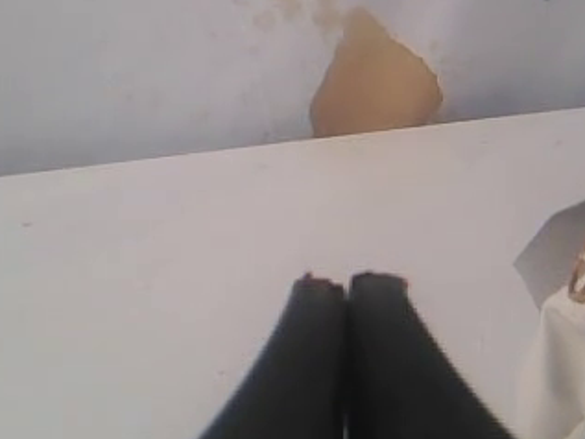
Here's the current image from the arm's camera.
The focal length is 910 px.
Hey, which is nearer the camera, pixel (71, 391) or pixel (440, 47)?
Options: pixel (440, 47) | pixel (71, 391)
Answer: pixel (71, 391)
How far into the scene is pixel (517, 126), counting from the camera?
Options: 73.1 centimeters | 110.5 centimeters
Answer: 73.1 centimeters
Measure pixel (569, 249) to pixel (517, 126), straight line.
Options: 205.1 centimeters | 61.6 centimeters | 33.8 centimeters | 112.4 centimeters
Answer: 33.8 centimeters
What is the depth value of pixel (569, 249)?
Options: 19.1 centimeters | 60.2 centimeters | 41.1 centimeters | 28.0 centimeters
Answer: 41.1 centimeters
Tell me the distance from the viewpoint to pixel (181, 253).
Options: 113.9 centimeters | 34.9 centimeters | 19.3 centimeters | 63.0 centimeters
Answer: 63.0 centimeters
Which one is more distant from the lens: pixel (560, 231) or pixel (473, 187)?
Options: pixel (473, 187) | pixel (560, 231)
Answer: pixel (473, 187)
